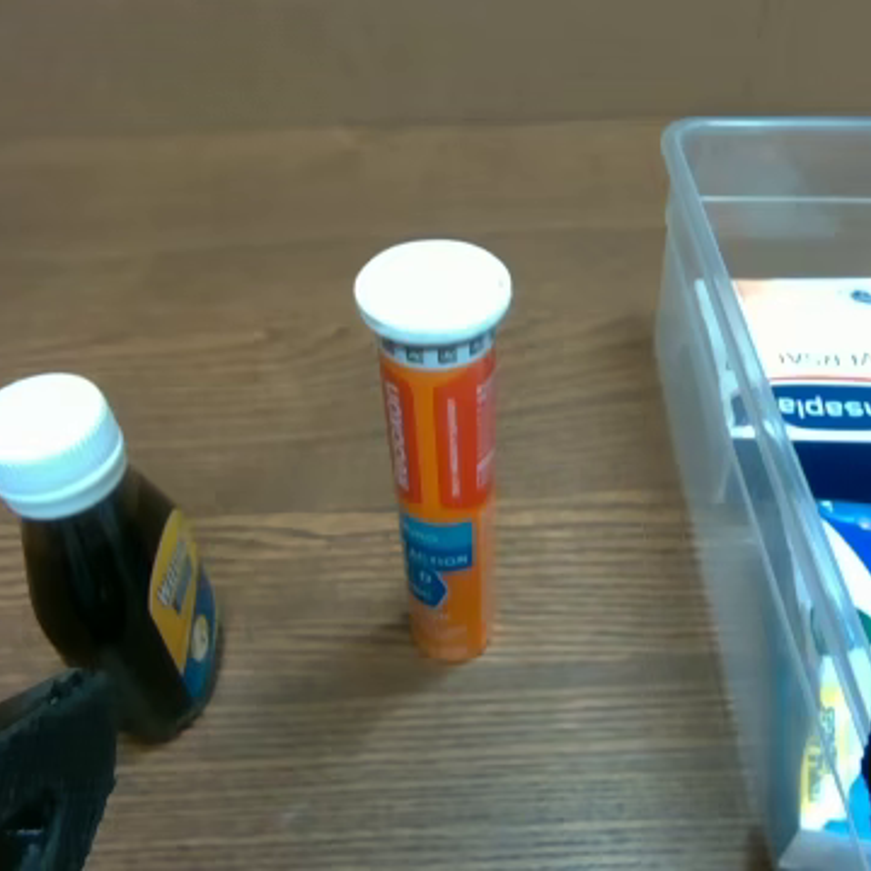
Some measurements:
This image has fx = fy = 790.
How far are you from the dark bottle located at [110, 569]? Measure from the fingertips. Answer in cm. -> About 13.3 centimeters.
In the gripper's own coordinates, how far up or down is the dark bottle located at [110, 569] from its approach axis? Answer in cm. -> Down 4.1 centimeters.
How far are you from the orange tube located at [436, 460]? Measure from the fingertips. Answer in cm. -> About 9.6 centimeters.
